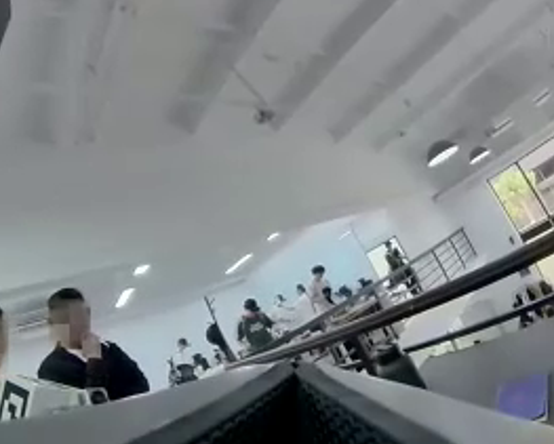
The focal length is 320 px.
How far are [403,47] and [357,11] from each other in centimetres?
121.0

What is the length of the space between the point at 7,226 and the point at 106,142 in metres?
1.31

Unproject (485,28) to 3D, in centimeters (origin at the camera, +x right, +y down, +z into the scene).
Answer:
(326.4, -307.4, 394.8)

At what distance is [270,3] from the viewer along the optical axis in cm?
247.5

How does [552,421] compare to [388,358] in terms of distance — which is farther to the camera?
[388,358]

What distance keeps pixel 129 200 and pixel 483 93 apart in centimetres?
683.3

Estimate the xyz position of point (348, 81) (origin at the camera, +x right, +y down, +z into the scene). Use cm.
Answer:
(104.5, -209.4, 438.6)

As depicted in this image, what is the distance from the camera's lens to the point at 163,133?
3564 millimetres

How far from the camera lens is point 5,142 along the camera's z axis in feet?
7.97

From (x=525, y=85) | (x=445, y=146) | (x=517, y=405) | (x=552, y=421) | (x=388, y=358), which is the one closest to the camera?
(x=552, y=421)

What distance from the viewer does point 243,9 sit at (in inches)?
103.82

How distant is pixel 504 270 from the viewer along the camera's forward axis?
1094 millimetres

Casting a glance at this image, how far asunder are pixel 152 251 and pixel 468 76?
584.2 centimetres

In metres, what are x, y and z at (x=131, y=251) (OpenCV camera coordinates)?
(-1.330, 0.272, 2.792)

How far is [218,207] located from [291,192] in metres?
1.26

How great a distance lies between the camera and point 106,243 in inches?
105.75

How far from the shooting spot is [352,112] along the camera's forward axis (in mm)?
5259

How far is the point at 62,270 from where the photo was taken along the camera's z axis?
2.34 meters

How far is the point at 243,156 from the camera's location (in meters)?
4.17

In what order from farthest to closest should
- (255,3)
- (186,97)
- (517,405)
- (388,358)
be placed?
(186,97) > (255,3) > (388,358) > (517,405)

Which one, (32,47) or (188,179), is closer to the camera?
(32,47)

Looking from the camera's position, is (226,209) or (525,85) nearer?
(226,209)

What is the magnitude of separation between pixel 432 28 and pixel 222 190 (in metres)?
3.78
